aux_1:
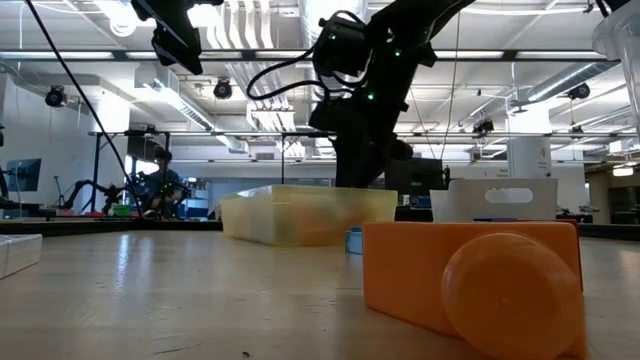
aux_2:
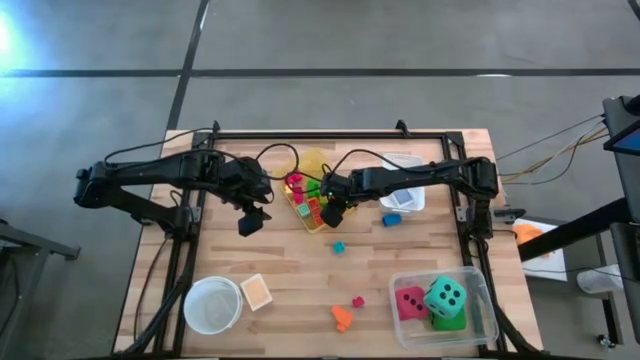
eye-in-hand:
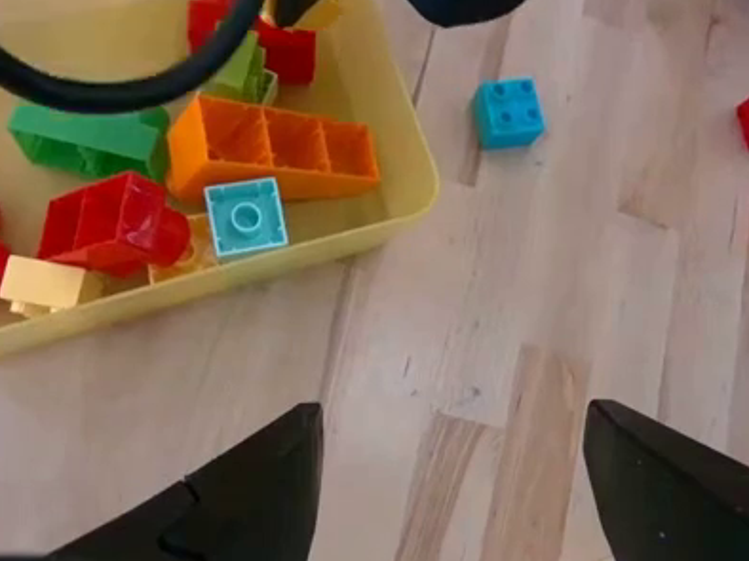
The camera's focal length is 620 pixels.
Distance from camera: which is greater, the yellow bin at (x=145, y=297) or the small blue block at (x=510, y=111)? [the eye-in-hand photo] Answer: the small blue block
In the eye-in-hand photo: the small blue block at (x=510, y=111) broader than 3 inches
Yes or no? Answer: no
